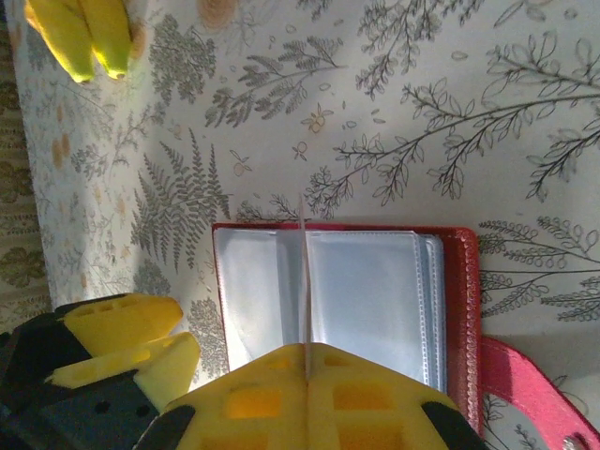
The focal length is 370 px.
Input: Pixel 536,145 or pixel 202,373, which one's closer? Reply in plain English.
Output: Pretty sure it's pixel 536,145.
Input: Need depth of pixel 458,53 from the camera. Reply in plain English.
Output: Estimated at 5.1 inches.
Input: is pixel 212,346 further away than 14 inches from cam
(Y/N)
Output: N
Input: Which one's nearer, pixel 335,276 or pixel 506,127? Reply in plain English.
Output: Pixel 506,127, it seems.
